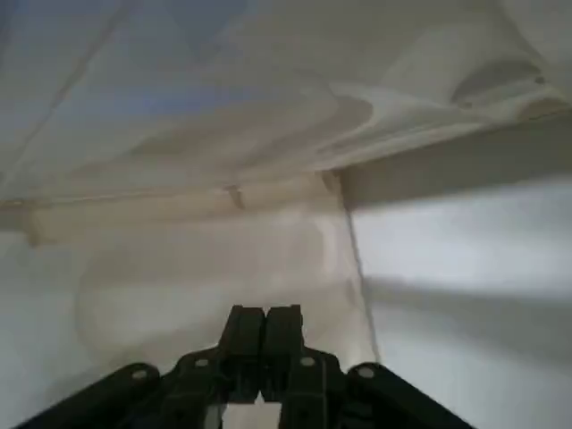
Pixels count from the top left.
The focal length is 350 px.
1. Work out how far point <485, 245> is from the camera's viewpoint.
Roughly 7.7 in.
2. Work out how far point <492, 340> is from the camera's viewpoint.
Roughly 7.9 in.
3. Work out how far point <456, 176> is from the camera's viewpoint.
Roughly 8.0 in.
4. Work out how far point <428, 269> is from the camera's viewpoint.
Roughly 8.8 in.
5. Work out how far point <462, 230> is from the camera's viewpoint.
Roughly 8.0 in.
